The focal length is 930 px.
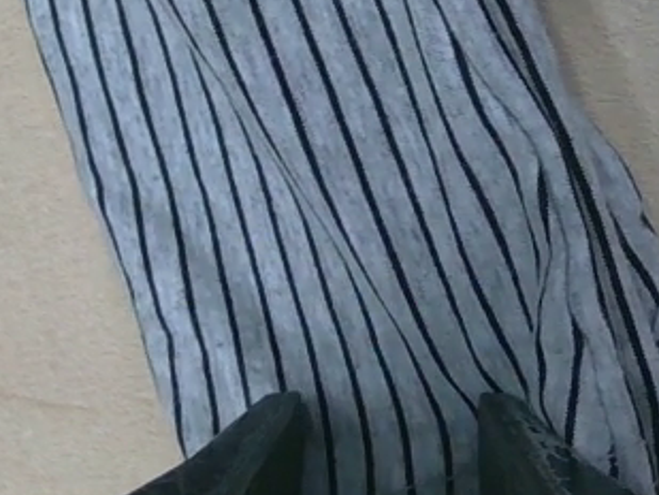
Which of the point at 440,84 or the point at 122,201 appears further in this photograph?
the point at 122,201

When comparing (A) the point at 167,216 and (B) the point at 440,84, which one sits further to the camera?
(A) the point at 167,216

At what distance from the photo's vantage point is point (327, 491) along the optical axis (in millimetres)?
165

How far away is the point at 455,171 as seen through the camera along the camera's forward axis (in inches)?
5.73

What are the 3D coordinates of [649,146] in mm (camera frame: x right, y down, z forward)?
(48, -15, 135)

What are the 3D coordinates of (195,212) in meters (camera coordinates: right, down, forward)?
(-0.023, -0.006, 0.166)

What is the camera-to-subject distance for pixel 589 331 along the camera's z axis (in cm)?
14.1

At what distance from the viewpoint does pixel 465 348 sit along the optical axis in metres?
0.152

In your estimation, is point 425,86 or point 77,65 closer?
point 425,86

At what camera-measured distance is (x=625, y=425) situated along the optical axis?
5.55 inches

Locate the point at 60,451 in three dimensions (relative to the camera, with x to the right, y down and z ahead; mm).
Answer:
(-56, 42, 202)

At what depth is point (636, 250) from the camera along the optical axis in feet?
0.455

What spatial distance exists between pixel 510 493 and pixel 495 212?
4.6 cm

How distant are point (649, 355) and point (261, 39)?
0.079 metres

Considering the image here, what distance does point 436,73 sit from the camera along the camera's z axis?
5.64 inches

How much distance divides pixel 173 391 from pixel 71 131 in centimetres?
5.2

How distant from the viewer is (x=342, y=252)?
0.156 metres

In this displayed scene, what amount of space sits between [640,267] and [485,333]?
0.089 ft

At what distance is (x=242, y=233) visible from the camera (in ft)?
0.535

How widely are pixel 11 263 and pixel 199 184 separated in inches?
2.10

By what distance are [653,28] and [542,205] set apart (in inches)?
1.23
